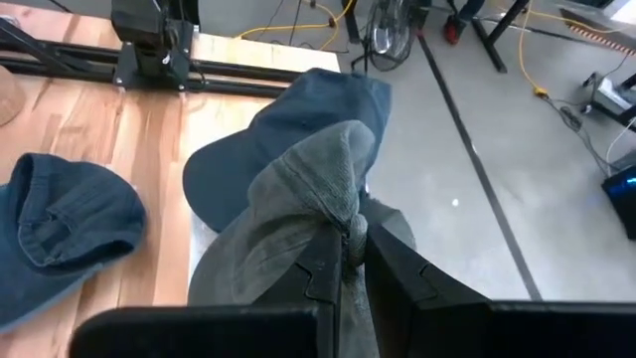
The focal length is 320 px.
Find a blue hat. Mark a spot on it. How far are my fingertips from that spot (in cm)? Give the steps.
Where the fingertips would meet: at (355, 234), depth ~ 10.9 cm
Blue hat: at (328, 98), depth ~ 30.1 cm
Ahead = object depth - fingertip depth = 30.1 - 10.9 = 19.2 cm
Right of the fingertips ~ -0.7 cm
Down from the fingertips ~ -9.3 cm
Total distance = sqrt(ahead**2 + right**2 + down**2) = sqrt(19.2**2 + (-0.7)**2 + (-9.3)**2) = 21.3 cm
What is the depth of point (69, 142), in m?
0.527
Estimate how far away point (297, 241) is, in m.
0.108
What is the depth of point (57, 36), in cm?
63.0
